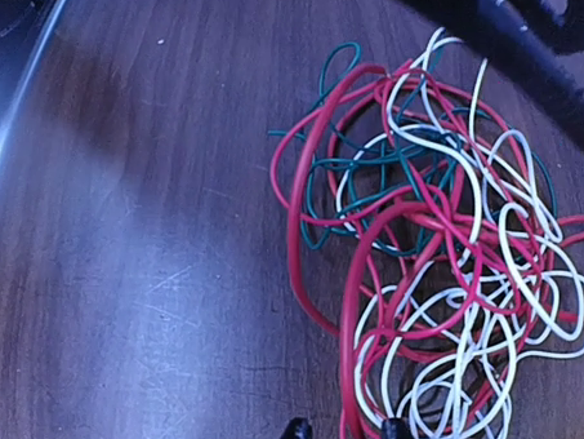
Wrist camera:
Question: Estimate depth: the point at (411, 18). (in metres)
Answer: 0.238 m

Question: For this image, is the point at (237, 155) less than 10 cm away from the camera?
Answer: No

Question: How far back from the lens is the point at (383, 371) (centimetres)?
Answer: 16.5 cm

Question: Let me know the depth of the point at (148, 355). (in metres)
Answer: 0.183 m

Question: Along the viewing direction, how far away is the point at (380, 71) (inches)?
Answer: 8.7 in

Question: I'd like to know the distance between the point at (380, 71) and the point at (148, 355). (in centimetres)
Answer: 18.3 cm

